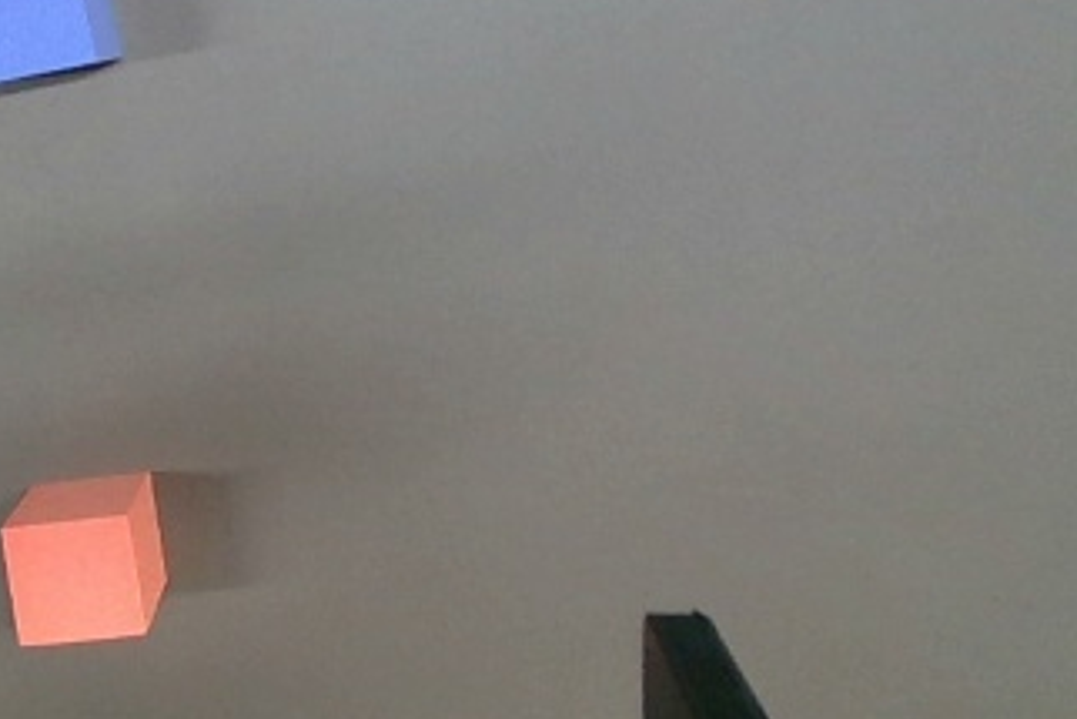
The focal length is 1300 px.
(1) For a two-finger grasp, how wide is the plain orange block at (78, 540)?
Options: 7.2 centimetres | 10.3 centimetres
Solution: 7.2 centimetres
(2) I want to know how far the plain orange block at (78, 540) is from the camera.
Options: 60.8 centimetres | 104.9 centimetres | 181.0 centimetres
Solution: 60.8 centimetres
